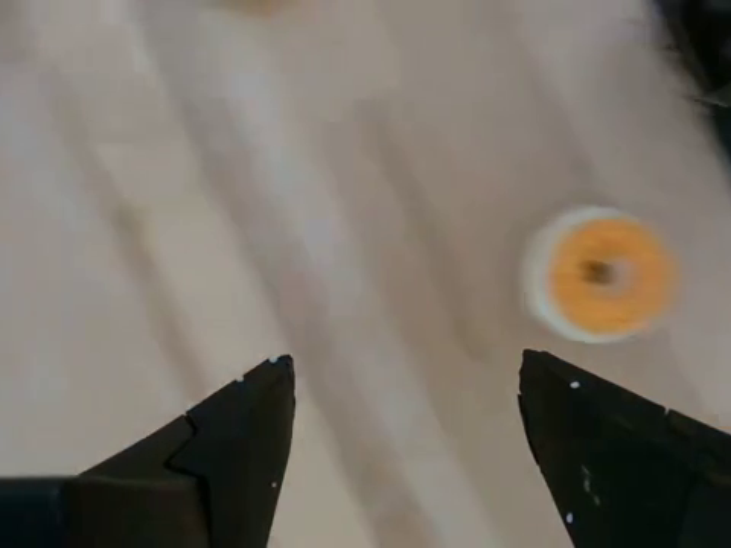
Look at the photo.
Is the spot at pixel (200, 428) farther from the camera than the spot at pixel (646, 391), or is it the other way around?
the spot at pixel (646, 391)
Is the orange-topped donut at (602, 274) farther from the camera than the spot at pixel (252, 344), or is it the other way around?
the spot at pixel (252, 344)
How far is the spot at pixel (544, 131) from where the picture was taken? Use centimeters.
18.6cm
Distance of the spot at pixel (488, 93) from the lens? Use centimeters.
18.8cm
distance from camera to the spot at pixel (366, 274)? Use centimeters.
19.6cm
What's the length of the vector from the spot at pixel (488, 93) to the orange-topped donut at (602, 274)? Use centimeters.
7.9cm
How far does the camera sit from the spot at pixel (15, 254)? Use centimeters.
21.3cm
